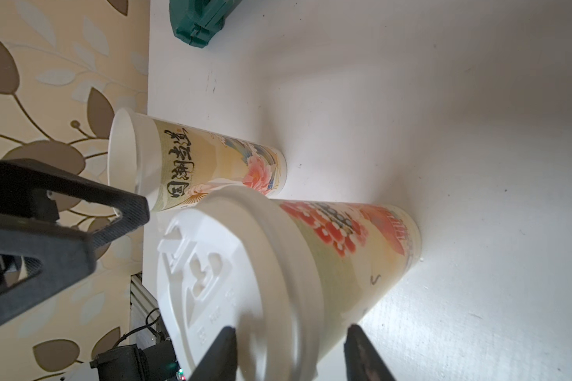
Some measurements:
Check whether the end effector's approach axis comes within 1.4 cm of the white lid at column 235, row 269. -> No
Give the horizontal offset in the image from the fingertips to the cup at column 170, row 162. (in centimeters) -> left: 9.6
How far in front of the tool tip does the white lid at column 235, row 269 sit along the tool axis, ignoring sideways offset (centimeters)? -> 0.8
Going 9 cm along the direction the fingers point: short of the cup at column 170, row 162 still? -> Yes
